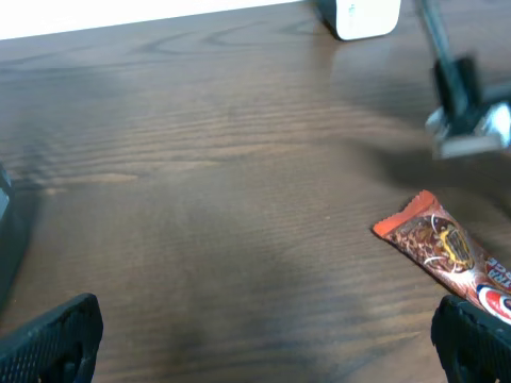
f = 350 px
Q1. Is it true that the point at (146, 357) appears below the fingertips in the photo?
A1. yes

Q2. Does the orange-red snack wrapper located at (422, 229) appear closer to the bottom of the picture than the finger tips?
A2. no

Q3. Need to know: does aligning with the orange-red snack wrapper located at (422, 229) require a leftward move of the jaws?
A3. no

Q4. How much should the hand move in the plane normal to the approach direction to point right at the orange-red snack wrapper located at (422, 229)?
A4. right 11.5 centimetres and down 6.2 centimetres

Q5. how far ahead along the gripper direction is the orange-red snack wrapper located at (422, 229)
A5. around 14.3 centimetres

